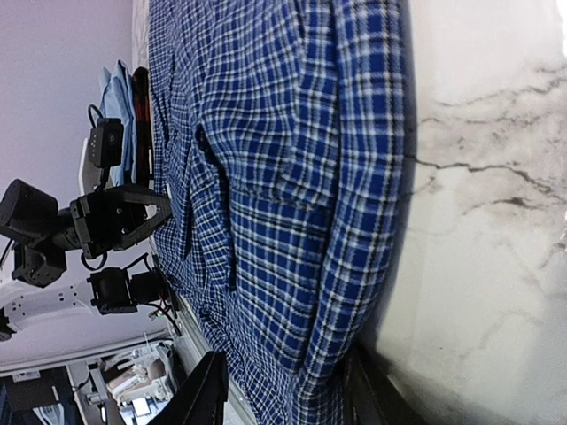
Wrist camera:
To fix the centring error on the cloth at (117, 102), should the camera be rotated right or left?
left
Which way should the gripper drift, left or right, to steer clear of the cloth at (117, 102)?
right
